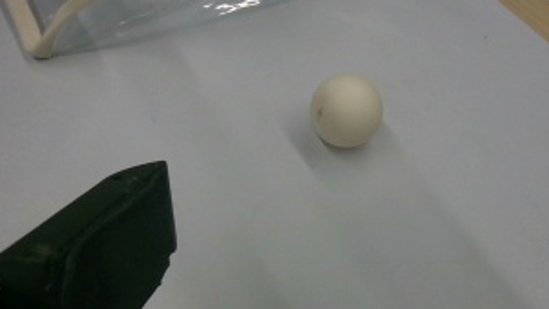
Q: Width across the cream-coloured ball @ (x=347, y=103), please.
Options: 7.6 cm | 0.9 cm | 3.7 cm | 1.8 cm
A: 3.7 cm
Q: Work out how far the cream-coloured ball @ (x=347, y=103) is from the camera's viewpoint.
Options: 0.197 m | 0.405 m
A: 0.197 m
